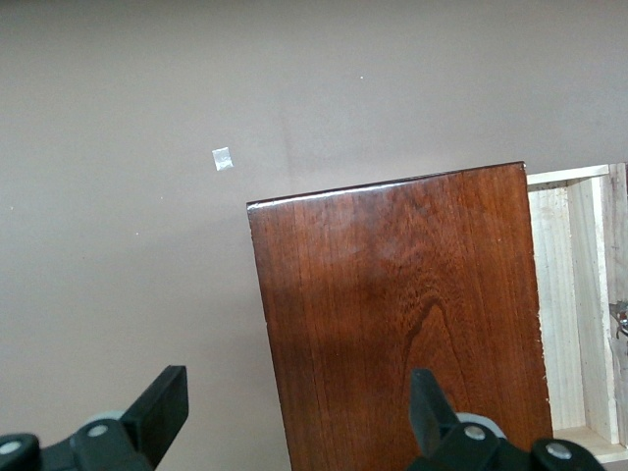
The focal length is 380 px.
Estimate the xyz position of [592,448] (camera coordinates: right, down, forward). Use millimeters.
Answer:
(314, 239, 431)

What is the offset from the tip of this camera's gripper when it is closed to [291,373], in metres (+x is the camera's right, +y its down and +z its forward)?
(-0.014, 0.065, 0.197)

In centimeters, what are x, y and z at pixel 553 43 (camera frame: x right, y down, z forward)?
(34.4, -28.5, 54.8)

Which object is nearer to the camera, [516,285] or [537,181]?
[516,285]

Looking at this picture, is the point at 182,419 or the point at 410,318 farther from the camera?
the point at 410,318

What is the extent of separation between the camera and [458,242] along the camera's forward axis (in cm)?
35.4

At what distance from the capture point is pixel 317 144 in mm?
554

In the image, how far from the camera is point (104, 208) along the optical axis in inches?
21.89

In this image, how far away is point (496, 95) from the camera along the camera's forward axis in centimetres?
55.3

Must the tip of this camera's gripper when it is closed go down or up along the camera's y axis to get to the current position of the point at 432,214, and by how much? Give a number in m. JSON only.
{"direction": "up", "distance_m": 0.086}

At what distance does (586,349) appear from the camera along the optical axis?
44.8 centimetres

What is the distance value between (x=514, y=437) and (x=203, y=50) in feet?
2.00

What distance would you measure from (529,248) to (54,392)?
2.224 ft

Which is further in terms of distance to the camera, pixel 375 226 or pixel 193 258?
pixel 193 258

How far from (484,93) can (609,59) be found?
18.8 centimetres

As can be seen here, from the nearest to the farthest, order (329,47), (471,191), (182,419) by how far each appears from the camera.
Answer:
(182,419), (471,191), (329,47)

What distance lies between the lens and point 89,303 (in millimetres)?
566

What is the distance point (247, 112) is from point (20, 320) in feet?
1.52

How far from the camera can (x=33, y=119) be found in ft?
1.79

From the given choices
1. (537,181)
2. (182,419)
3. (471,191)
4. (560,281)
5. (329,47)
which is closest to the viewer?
(182,419)

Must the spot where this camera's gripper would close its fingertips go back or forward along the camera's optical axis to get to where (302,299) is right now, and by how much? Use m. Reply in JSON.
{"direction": "forward", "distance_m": 0.192}

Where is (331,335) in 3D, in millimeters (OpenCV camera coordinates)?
(13, 90, 359)

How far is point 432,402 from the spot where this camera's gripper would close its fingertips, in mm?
64

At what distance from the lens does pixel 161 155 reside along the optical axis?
55.1 centimetres

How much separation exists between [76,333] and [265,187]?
361 millimetres

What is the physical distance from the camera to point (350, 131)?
1.815ft

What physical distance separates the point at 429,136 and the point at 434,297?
0.29 m
